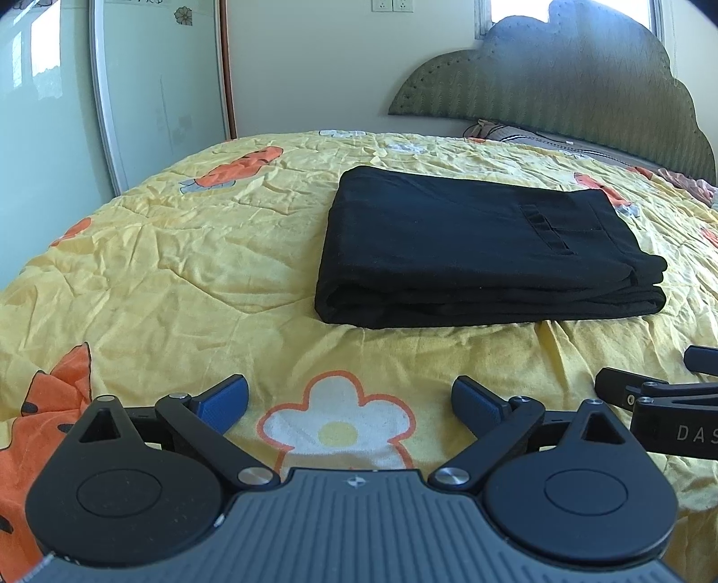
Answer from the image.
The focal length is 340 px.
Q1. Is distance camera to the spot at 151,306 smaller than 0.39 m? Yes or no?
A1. Yes

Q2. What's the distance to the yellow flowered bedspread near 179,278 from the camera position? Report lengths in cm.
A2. Its depth is about 22.3 cm.

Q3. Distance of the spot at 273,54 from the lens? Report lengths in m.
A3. Maybe 1.159 m.

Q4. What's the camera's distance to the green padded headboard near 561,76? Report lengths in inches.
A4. Maybe 40.0 in.

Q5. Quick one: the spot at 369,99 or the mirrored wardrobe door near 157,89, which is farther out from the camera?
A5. The spot at 369,99 is the farther one.

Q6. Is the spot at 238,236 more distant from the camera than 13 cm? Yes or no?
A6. Yes

